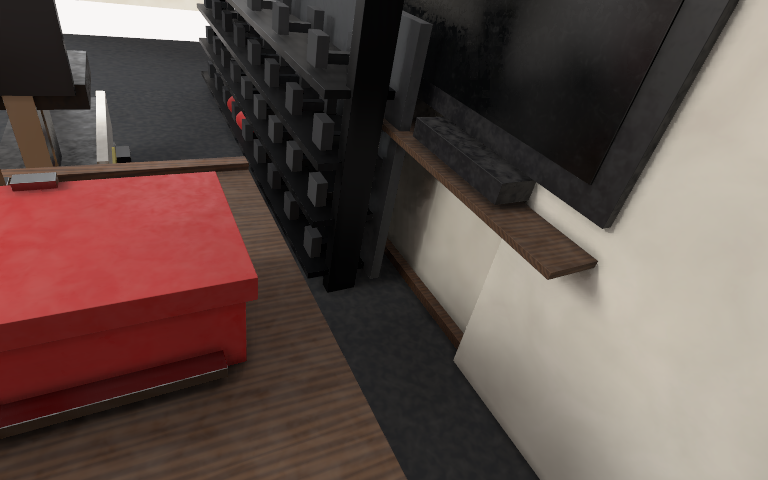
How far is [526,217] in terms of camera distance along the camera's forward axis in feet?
5.238

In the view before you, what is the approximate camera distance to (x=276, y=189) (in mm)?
3032

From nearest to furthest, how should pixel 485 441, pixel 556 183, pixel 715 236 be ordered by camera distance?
pixel 715 236
pixel 556 183
pixel 485 441

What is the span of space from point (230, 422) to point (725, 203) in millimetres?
1273

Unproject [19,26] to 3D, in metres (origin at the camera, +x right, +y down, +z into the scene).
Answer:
(-1.363, -0.798, 1.639)

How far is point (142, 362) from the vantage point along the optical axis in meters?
0.875

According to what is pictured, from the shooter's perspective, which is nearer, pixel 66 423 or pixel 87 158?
pixel 66 423

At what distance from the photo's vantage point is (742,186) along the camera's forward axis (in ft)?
3.485

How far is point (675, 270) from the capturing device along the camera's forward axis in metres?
1.228

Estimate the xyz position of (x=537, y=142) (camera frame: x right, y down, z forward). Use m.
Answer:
(0.535, -0.340, 1.528)

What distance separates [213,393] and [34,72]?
64.33 inches

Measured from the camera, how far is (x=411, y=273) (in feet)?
8.849

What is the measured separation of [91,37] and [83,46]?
431mm

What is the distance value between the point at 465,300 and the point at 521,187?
88.8cm

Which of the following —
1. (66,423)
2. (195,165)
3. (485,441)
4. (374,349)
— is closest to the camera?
(66,423)

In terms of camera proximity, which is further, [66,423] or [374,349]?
[374,349]

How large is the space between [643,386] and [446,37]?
4.974 ft

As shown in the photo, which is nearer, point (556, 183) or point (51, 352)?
point (51, 352)

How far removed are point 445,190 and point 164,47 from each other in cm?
516.3

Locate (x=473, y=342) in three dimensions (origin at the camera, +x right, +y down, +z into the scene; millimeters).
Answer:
(428, 490, 2096)

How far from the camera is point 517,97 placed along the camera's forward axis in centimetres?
157.8

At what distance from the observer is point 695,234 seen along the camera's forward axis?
3.838 ft

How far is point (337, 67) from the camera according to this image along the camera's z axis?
2.115 metres
